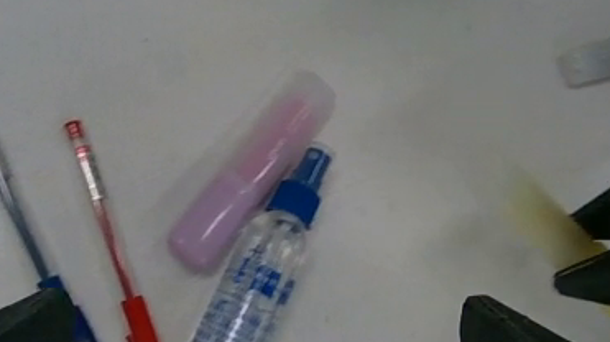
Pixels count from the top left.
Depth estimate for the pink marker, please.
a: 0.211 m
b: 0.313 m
b
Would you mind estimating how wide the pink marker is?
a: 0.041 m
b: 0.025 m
b
